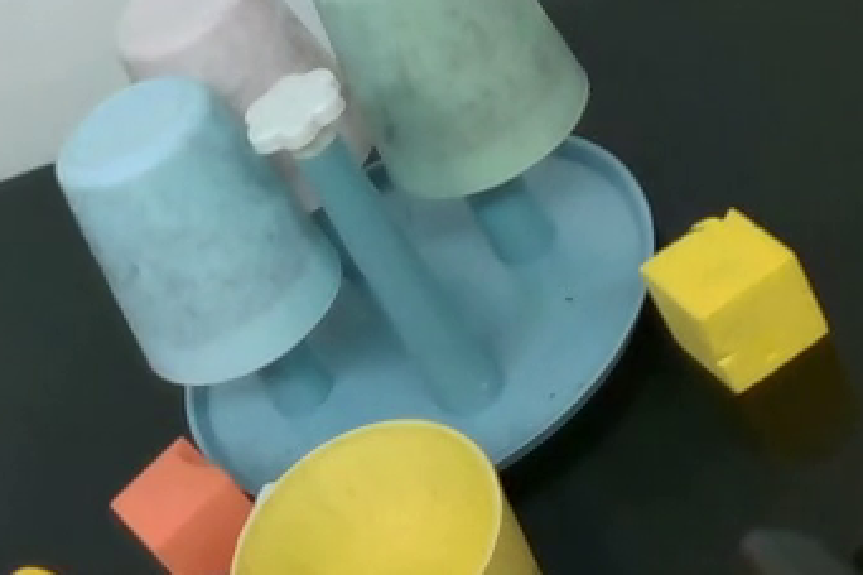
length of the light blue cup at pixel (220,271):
9.9 cm.
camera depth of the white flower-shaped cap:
43.5 cm.
